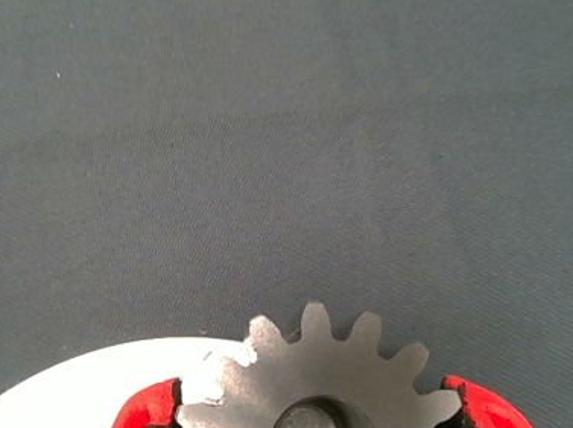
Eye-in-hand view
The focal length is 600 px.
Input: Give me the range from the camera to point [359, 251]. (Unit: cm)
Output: 14.7 cm.
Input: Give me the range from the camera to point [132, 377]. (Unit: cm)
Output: 12.3 cm.
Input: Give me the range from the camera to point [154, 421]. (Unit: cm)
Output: 7.9 cm.
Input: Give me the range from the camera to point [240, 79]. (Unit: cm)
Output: 15.6 cm.
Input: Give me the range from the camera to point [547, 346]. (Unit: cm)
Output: 14.7 cm.
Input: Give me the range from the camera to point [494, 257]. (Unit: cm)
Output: 15.2 cm.
